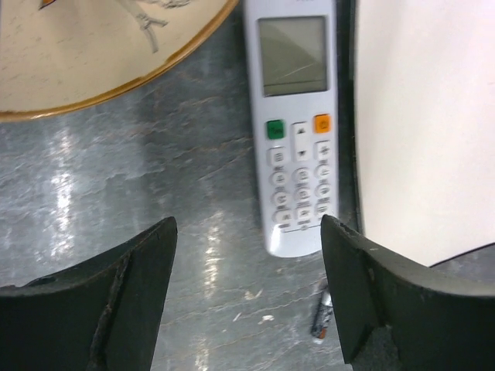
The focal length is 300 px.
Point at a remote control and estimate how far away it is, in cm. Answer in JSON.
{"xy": [291, 34], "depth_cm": 14.7}
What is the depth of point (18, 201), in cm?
15.1
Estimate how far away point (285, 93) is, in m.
0.154
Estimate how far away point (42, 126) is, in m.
0.145
